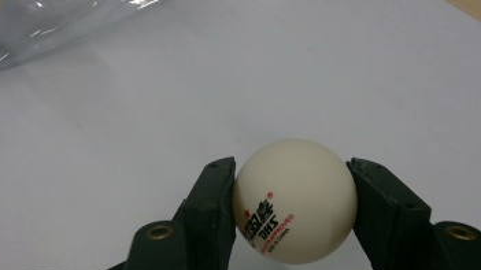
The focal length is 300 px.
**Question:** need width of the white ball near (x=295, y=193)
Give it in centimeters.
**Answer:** roughly 3.4 cm

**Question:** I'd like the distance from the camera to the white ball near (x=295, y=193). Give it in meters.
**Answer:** roughly 0.073 m

